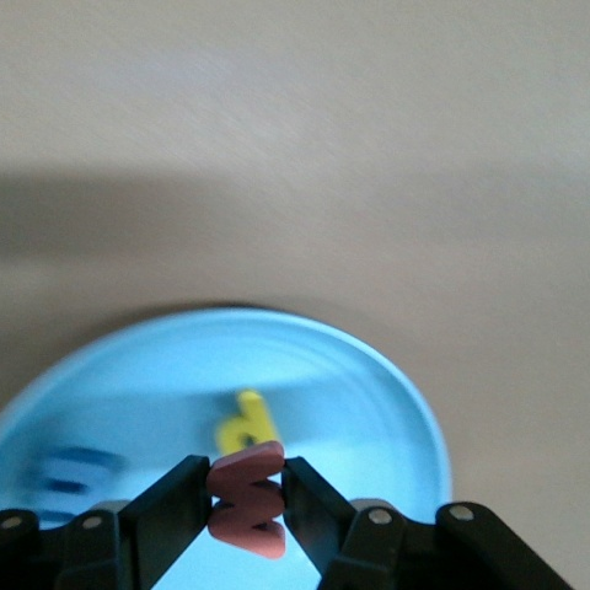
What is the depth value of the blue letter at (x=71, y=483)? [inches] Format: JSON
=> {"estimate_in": 7.4}
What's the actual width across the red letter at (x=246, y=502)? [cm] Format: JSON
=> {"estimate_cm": 1.9}
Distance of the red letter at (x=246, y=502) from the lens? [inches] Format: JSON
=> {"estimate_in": 5.6}
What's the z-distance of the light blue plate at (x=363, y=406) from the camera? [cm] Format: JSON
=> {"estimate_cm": 21.1}
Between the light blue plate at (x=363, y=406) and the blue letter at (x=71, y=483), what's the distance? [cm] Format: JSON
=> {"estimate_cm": 12.5}
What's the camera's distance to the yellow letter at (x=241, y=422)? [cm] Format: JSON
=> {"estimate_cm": 19.6}
